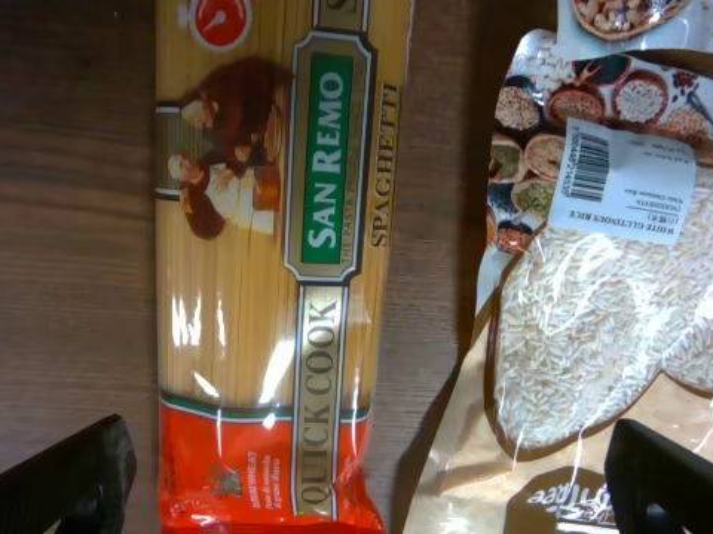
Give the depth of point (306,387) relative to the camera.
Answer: about 17.3 centimetres
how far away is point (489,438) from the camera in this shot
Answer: about 19.5 centimetres
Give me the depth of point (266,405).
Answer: about 17.3 centimetres
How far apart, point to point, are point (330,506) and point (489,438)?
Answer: about 6.9 centimetres
